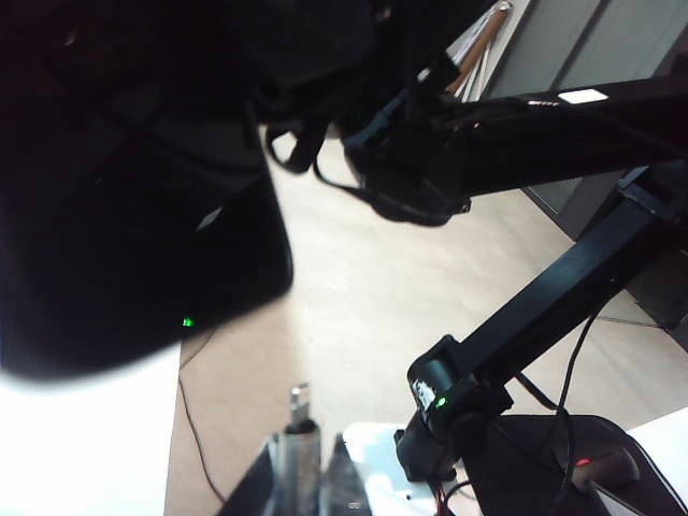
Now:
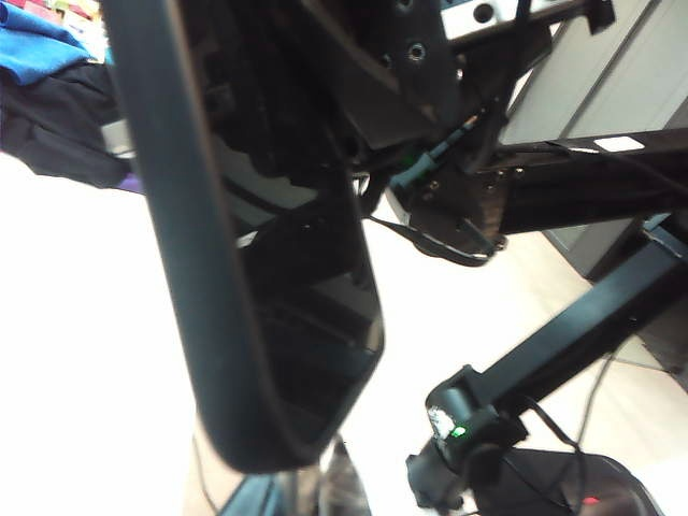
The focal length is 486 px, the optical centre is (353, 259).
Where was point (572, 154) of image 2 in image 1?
[530, 108]
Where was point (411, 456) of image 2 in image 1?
[398, 431]
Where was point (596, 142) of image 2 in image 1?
[560, 95]
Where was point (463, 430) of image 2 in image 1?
[444, 400]
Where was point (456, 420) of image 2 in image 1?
[437, 391]
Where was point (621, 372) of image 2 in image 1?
[616, 331]
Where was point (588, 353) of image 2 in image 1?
[570, 316]
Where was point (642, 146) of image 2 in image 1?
[605, 97]
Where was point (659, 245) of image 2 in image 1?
[633, 202]
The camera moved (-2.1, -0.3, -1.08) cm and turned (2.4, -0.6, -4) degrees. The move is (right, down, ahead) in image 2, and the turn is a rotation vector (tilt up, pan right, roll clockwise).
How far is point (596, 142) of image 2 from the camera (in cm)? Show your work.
Same point in image 1: (560, 95)
Lens distortion: small
Corrected for the turn = (560, 95) rotated by (-2.4, 0.6, 4) degrees = (574, 131)
Disparity in x = 574 - 596 = -22 px
Pixels from centre = 574 - 353 = 221 px
Depth = (focal length * move right - pixels from centre * move ahead) / disparity = (486 * (-2.1) - 221 * (-1.08)) / (-22) = (-1020.6 - (-238.68)) / (-22) = -781.92 / (-22) = 35.5 cm
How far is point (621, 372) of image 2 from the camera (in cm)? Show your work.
Same point in image 1: (616, 331)
Lens distortion: small
Corrected for the turn = (616, 331) rotated by (-2.4, 0.6, 4) degrees = (618, 371)
Disparity in x = 618 - 621 = -3 px, too small to triangulate
Estimated depth: about 302.7 cm
